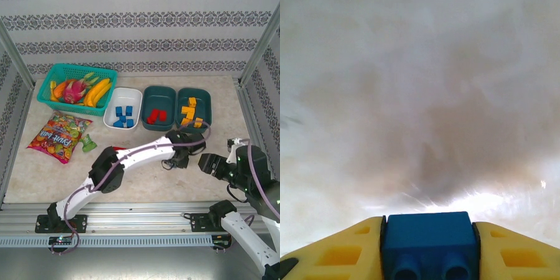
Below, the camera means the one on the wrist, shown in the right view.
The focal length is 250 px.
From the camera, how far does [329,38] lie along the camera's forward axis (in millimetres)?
118

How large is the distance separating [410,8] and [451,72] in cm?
3.5

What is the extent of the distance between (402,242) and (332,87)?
0.275ft

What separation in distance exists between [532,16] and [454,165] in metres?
0.081

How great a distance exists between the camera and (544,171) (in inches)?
4.96

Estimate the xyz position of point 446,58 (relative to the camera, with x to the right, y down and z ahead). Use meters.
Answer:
(0.013, -0.039, 0.117)

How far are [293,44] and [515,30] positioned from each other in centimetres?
10.6

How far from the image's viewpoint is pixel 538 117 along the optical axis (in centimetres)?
12.1

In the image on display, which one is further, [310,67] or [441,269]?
[310,67]

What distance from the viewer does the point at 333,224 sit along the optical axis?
137 millimetres

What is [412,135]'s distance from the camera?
0.412ft

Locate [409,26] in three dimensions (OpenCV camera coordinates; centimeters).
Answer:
(-0.5, -5.3, 11.6)

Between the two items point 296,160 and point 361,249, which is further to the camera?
point 296,160

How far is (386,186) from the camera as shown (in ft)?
0.431

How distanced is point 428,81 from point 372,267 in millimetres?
86

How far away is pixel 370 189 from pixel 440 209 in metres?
0.040

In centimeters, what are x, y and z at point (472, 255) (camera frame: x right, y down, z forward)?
(1.6, 3.6, 7.4)

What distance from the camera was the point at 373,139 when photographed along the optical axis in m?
0.127

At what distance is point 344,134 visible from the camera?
0.127 m

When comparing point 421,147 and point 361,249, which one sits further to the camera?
point 421,147

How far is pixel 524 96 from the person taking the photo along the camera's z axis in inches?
4.69
